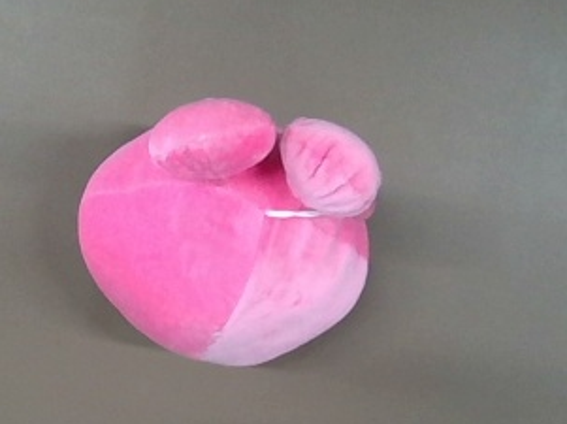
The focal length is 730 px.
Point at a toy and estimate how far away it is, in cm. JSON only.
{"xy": [223, 223], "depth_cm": 38.9}
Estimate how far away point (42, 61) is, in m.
0.52
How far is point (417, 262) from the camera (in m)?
0.54
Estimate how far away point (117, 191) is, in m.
0.43
